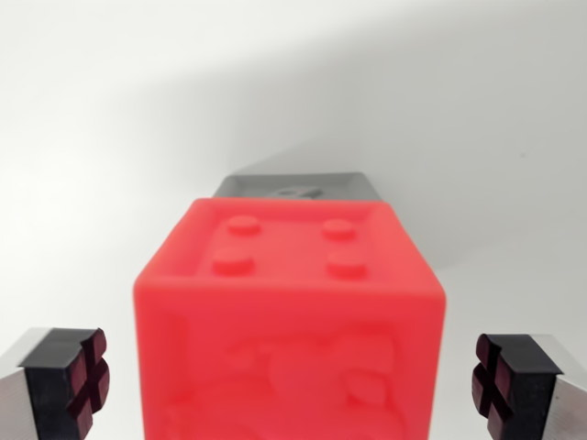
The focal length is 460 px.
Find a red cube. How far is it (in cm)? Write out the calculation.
Pixel: (290, 315)
Opposite edges: (137, 319), (442, 319)
Size in pixels = 442 − 137 = 305 px
Actual size ≈ 5.4 cm
Depth = focal length × actual size ÷ size in pixels = 460 × 5.4 ÷ 305 = 8.1 cm
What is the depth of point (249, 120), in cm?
17.7
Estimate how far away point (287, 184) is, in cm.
17.7
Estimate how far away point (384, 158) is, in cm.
18.1
